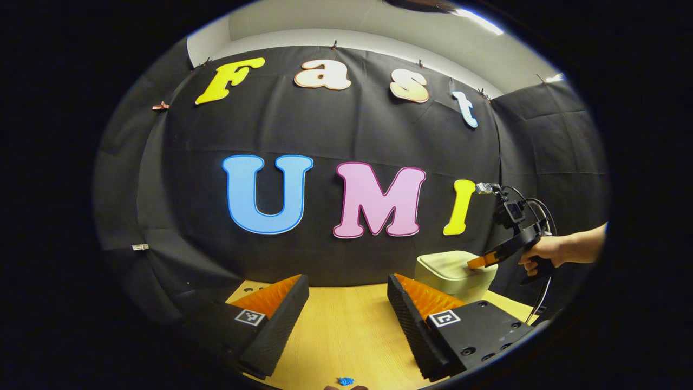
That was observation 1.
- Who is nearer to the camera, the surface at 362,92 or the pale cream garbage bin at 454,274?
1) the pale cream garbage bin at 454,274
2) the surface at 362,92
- 1
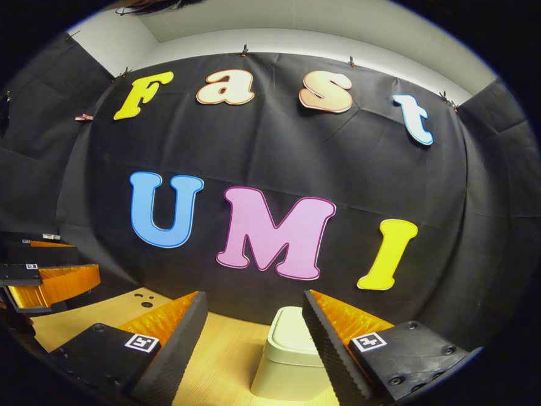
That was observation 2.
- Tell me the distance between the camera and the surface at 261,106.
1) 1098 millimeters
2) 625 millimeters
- 2
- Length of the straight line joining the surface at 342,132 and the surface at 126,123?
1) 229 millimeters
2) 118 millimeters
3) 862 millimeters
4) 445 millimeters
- 3
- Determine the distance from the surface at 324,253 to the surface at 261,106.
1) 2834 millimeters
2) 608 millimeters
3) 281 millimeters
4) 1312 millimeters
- 2
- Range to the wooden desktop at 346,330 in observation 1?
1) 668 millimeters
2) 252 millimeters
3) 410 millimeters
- 3
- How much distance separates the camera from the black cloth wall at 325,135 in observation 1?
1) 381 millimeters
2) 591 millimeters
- 2
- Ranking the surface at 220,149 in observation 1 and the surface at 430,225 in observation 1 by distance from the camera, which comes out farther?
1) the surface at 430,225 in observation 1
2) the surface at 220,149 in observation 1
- 1
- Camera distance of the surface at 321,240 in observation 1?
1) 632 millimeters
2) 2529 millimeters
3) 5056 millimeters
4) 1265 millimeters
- 1
